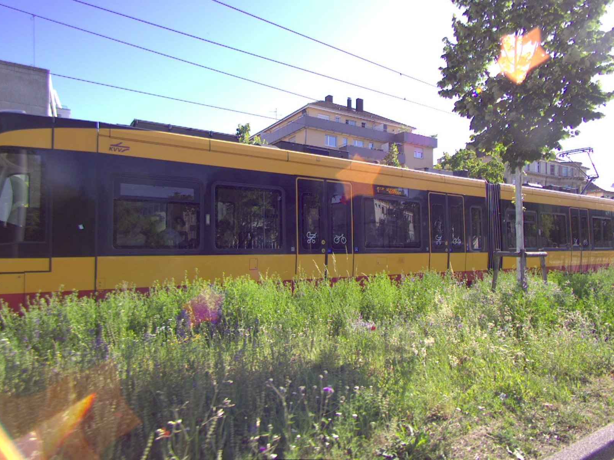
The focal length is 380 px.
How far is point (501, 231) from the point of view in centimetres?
1256

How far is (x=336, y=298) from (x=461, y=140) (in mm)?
3390

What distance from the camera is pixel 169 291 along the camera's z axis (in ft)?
19.0

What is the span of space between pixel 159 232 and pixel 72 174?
1.55 m

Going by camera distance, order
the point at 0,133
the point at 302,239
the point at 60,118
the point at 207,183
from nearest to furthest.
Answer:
the point at 0,133, the point at 60,118, the point at 207,183, the point at 302,239

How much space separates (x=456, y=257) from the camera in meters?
10.8

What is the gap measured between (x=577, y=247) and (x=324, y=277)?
1207cm

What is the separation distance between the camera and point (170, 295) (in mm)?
5619

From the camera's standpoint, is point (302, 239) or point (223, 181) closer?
point (223, 181)

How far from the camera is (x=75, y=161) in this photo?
581 cm

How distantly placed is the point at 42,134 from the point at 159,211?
2.00 meters

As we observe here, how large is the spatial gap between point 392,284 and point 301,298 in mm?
2228

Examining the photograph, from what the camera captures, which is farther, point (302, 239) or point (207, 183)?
point (302, 239)

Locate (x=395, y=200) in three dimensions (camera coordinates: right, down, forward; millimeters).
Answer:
(2230, -707, 9549)

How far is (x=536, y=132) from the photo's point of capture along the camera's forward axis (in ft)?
20.1

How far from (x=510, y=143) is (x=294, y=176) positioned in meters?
3.97

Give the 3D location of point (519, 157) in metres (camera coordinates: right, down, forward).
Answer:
(3.46, -1.14, 6.25)

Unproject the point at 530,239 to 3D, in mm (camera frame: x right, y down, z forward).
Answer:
(7915, 312, 13568)

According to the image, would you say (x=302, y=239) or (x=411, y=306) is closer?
(x=411, y=306)

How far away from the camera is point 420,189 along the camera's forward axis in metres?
10.1

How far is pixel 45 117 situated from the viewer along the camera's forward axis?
18.3 ft

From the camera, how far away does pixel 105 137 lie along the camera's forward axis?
609 centimetres

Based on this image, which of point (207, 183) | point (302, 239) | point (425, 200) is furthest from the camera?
point (425, 200)
